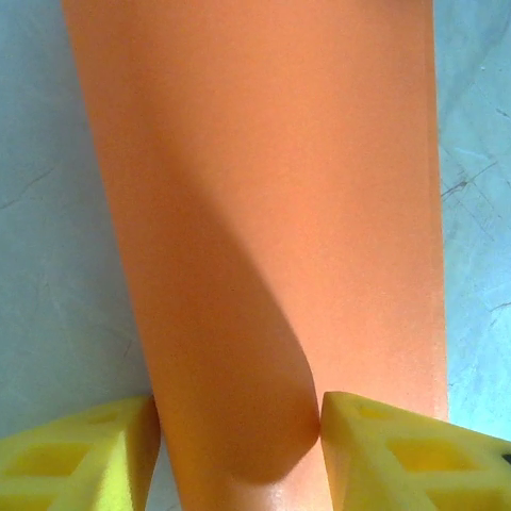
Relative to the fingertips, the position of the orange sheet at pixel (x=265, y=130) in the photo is higher.
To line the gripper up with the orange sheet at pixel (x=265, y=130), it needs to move 6mm right.
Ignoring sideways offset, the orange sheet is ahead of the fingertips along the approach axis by 20mm.
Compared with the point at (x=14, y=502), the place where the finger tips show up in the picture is higher.
